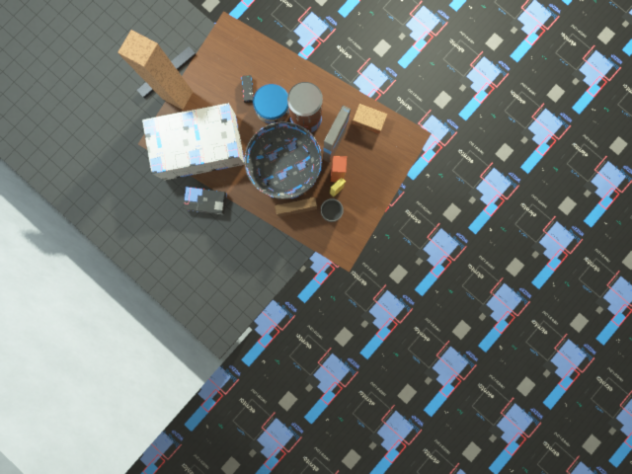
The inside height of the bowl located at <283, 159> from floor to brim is 7 cm.
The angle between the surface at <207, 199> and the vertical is 90°.
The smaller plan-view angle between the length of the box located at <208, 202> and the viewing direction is 84°.
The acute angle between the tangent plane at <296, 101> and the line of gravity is 90°.
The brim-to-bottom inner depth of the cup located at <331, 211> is 3 cm.
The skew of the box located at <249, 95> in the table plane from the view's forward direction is 6°.
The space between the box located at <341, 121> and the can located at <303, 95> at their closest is 4 cm.
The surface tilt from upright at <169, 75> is 0°.
